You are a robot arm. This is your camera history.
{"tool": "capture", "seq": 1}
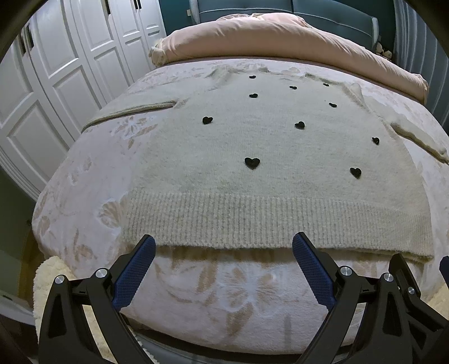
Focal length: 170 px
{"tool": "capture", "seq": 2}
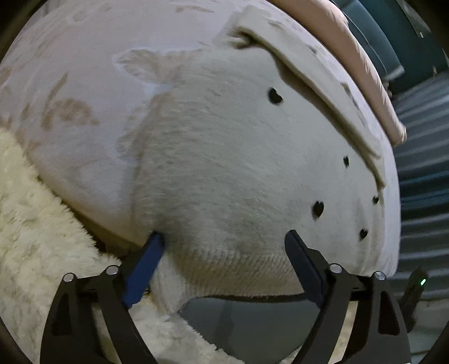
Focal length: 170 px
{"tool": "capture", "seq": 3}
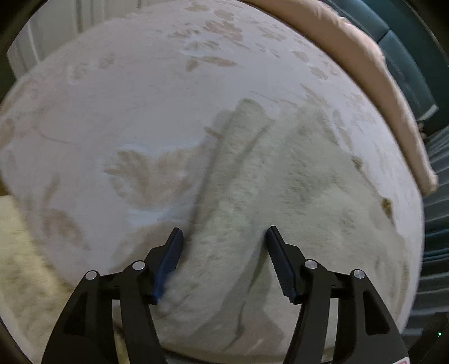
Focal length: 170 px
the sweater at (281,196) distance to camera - 141 millimetres
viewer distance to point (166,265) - 79 millimetres
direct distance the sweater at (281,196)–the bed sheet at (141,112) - 146 millimetres
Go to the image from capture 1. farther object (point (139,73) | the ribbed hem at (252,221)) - Point (139,73)
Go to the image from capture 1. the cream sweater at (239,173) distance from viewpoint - 211 millimetres
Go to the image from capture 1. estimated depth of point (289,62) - 567 millimetres
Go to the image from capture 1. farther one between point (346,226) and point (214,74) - Point (214,74)
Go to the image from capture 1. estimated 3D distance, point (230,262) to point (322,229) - 97 millimetres
